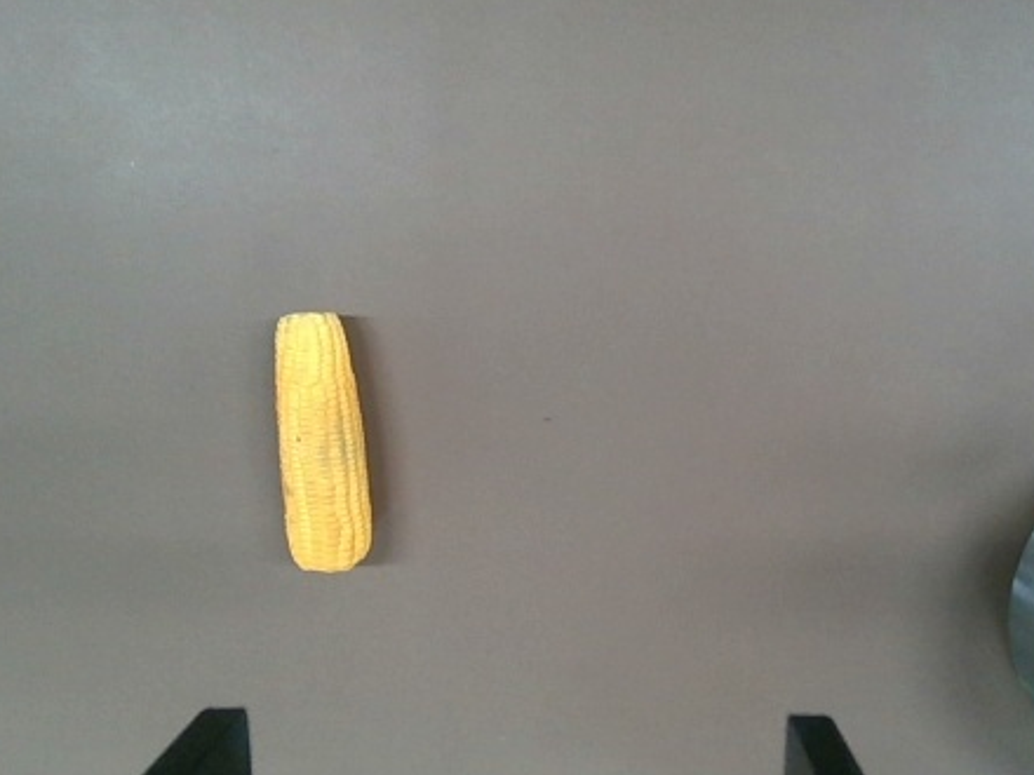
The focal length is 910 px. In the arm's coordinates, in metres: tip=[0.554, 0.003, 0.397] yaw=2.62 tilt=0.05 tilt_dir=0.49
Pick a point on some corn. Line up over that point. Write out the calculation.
Corn: pixel (323, 437)
Spot straight below the gripper: (579, 398)
Gap right in the image ≈ -0.147 m
Gap up in the image ≈ -0.015 m
Image right, in the arm's axes = (cos(yaw), sin(yaw)) = (cos(2.62), sin(2.62)) = (-0.867, 0.498)
Image up, in the arm's axes = (-sin(yaw), cos(yaw)) = (-0.498, -0.867)
Move = gap right * image right + gap up * image up = -0.147 * (-0.867, 0.498) + (-0.015) * (-0.498, -0.867) = (0.135, -0.060) m
Target = tip + move = (0.554, 0.003) + (0.135, -0.060) = (0.689, -0.057) m
Length of the move = sqrt(0.135^2 + (-0.060)^2) = 0.148 m
Lined up before the move (within 0.02 m)? 0.148 >= 0.02, so no
